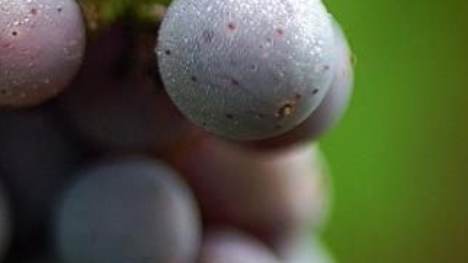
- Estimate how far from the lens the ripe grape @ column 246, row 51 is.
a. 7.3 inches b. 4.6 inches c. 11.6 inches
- b
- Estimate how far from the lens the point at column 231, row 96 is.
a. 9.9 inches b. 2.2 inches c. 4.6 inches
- c
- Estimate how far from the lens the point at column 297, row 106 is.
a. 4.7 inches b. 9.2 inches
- a
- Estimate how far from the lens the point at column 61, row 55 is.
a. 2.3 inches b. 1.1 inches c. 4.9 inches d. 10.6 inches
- c
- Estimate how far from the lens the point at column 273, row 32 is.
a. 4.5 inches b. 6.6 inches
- a
